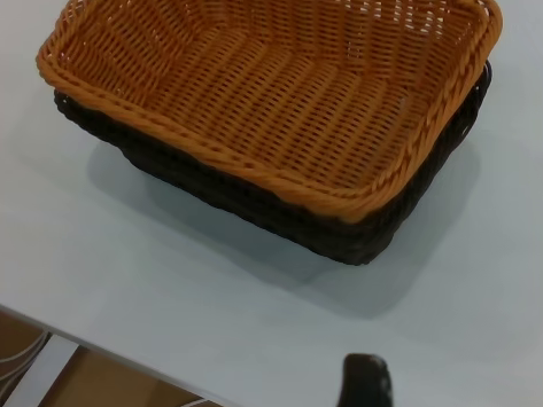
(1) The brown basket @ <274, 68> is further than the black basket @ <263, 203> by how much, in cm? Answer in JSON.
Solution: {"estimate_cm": 12}
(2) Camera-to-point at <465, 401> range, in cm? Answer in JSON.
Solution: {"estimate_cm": 48}
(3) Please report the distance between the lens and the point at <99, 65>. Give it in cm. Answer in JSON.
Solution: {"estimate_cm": 57}
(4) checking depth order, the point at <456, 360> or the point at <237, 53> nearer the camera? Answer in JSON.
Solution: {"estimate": "point at <456, 360>"}
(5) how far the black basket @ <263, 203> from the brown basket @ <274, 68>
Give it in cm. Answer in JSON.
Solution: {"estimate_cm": 17}
